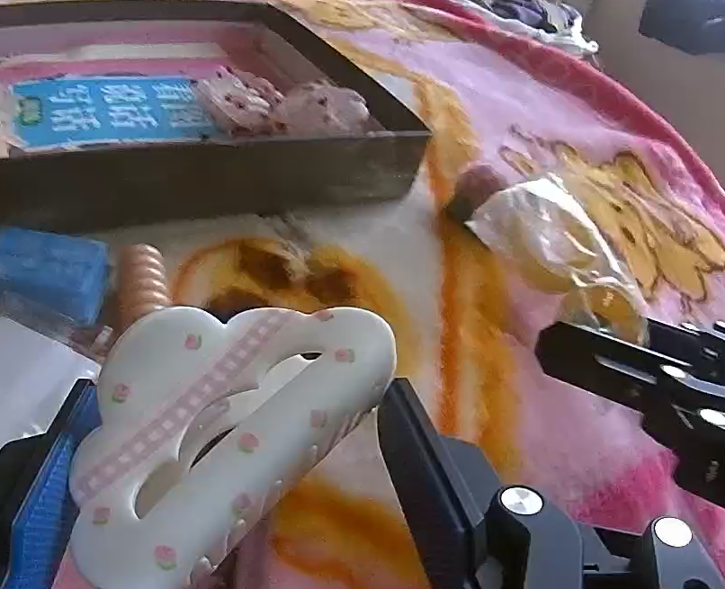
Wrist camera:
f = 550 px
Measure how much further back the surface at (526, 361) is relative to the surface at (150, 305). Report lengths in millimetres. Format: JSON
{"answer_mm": 64}
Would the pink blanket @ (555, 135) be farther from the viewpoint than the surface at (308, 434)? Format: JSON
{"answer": true}
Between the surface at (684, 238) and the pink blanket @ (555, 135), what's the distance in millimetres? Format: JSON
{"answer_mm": 140}
